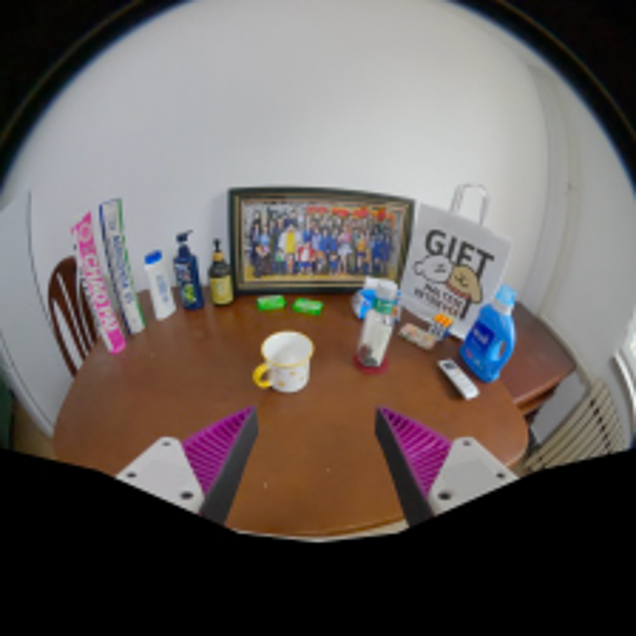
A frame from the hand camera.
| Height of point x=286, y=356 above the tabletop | 1.2 in |
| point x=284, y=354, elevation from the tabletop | 1.5 in |
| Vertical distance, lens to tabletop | 15.9 in |
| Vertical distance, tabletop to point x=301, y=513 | 0.0 in |
